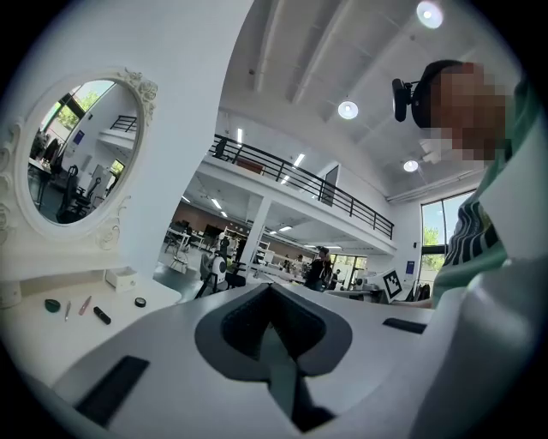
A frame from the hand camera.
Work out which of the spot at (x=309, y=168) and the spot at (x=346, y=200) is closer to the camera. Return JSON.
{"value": "spot at (x=346, y=200)"}
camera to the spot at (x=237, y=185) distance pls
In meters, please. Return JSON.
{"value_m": 2.95}
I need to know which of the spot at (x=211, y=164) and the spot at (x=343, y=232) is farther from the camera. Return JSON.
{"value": "spot at (x=343, y=232)"}
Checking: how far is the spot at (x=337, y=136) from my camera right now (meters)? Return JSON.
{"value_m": 3.89}
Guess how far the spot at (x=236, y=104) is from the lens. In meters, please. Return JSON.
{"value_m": 3.39}
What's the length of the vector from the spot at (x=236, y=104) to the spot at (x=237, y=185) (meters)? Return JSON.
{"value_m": 3.11}
